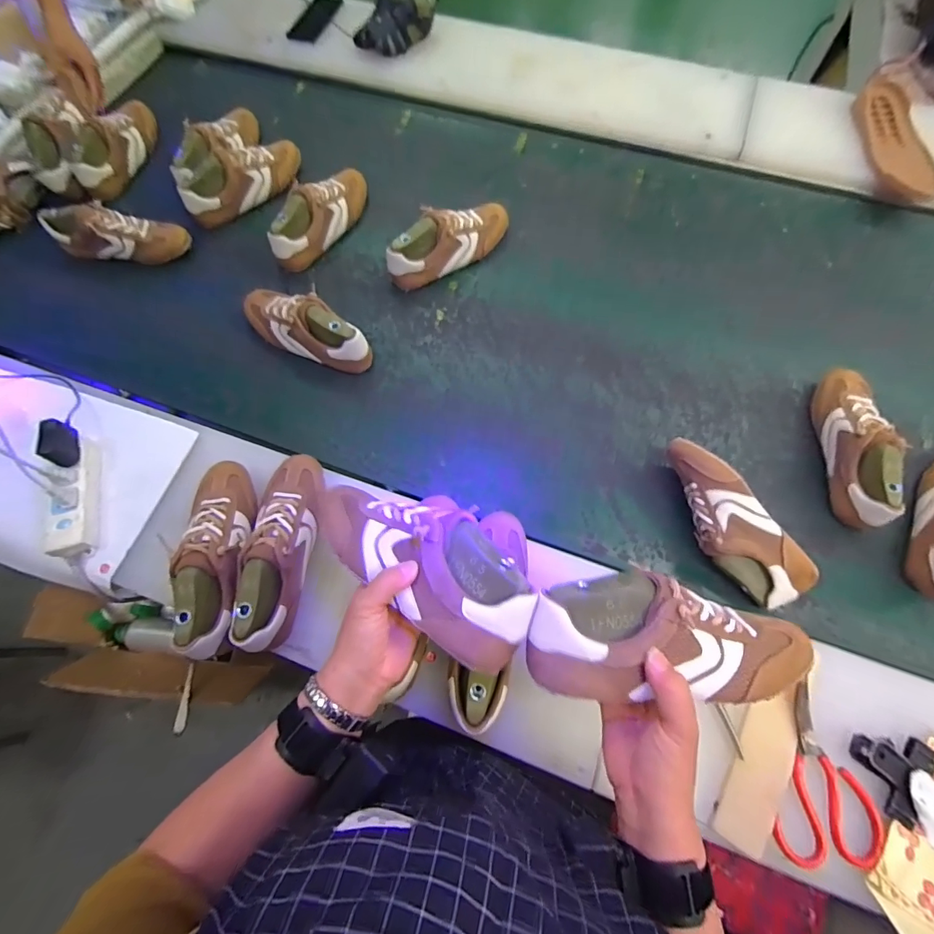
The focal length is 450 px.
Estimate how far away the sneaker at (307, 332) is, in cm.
73.2
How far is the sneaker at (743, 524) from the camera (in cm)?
61.3
